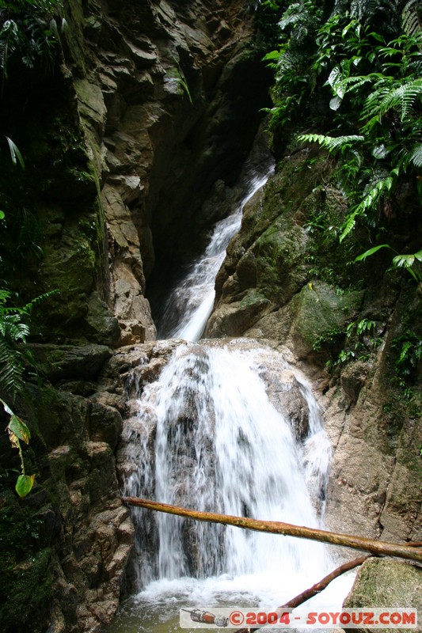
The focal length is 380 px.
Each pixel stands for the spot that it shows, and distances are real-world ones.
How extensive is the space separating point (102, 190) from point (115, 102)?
2430 millimetres

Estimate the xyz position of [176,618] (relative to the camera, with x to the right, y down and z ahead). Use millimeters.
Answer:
(-276, 2449, 3066)

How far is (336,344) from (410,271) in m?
1.58

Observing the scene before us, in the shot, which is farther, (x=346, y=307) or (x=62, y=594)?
(x=346, y=307)

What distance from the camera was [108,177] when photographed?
806 centimetres

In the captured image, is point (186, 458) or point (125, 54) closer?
point (186, 458)

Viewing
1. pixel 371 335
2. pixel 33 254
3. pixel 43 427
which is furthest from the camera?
pixel 371 335

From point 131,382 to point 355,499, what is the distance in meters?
3.02

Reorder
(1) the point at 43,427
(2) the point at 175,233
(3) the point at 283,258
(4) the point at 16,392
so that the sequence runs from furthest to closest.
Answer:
(2) the point at 175,233 > (3) the point at 283,258 > (1) the point at 43,427 > (4) the point at 16,392

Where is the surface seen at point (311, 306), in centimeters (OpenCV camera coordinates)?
(158, -16, 595)

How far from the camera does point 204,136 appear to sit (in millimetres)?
12406

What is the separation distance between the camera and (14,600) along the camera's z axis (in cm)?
232

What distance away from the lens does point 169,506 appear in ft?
10.6

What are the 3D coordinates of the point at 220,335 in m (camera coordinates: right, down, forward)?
(0.18, 0.36, 7.34)

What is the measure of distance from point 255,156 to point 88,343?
11.9 metres

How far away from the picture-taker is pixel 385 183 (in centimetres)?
470

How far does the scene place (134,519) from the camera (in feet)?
12.7

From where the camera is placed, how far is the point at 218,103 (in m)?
12.4

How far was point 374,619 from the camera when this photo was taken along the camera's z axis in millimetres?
2258

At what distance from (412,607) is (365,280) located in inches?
167

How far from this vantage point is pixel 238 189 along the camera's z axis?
1346 centimetres

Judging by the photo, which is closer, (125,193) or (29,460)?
(29,460)

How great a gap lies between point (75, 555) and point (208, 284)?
26.3 ft
